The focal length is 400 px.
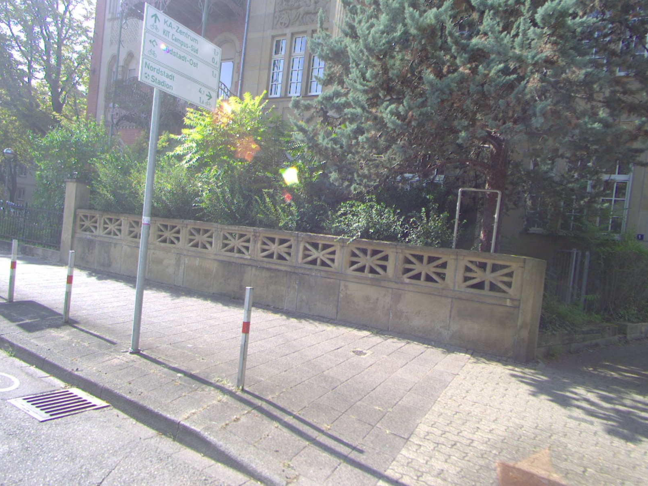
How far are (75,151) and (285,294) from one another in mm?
7308

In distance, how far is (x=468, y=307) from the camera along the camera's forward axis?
581 centimetres

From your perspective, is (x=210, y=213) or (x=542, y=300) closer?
(x=542, y=300)

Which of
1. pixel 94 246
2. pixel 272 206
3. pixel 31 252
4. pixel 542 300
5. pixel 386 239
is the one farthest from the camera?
pixel 31 252

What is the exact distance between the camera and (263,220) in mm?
7686

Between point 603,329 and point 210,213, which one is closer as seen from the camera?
point 603,329

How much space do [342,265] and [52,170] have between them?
888 cm

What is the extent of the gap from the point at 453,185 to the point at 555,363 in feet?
13.6

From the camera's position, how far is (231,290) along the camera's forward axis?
25.5 feet

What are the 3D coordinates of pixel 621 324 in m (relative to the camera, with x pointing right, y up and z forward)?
(6.06, -1.59, 8.00)

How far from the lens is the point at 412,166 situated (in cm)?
667

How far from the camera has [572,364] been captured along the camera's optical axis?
571 centimetres

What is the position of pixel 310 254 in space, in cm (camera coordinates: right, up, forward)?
(-25, -19, 712)

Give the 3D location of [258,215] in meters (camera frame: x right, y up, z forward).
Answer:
(-1.30, 0.53, 8.04)

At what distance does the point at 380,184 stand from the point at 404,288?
3.05 meters

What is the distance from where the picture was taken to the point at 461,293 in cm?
589

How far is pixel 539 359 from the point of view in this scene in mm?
5656

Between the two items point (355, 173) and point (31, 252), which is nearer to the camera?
point (355, 173)

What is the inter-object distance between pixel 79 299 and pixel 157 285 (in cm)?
193

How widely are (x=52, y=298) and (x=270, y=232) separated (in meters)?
3.71

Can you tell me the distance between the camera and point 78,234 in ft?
33.0

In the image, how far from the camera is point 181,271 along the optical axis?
841 centimetres

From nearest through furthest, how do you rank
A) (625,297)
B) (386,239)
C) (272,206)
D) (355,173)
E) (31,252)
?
(355,173) → (386,239) → (272,206) → (625,297) → (31,252)
